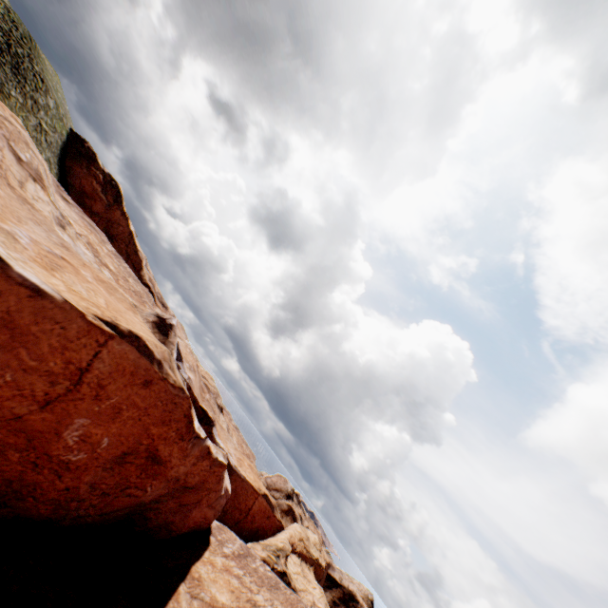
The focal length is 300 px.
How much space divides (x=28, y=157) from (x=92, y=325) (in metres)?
14.1

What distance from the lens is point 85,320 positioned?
9.36m

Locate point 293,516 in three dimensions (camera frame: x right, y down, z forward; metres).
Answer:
(-1.71, 33.15, 47.47)

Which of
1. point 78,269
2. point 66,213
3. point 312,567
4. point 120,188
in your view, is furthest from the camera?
point 120,188

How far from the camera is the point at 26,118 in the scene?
35938 mm

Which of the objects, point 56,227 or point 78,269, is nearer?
point 78,269

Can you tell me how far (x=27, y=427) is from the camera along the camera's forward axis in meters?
9.83

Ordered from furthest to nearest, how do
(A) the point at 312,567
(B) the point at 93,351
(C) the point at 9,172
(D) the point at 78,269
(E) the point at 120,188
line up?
(E) the point at 120,188 > (A) the point at 312,567 > (C) the point at 9,172 > (D) the point at 78,269 > (B) the point at 93,351

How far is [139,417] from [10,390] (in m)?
4.30

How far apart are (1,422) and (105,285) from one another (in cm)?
651

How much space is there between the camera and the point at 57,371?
9375mm

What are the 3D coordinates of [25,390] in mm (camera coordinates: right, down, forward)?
(-8434, 2629, 9195)

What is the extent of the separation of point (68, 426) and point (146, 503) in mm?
10024

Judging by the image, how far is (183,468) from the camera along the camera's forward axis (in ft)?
53.8

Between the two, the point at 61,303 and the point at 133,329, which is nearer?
the point at 61,303

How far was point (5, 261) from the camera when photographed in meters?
7.66

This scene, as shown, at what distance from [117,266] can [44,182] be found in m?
17.9

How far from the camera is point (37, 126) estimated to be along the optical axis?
38219 mm

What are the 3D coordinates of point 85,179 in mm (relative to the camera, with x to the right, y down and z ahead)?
(-33269, -18980, 46188)

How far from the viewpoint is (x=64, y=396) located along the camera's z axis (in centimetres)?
991

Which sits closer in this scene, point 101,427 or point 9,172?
point 101,427

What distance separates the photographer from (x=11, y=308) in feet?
26.0

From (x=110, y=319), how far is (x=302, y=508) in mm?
66482
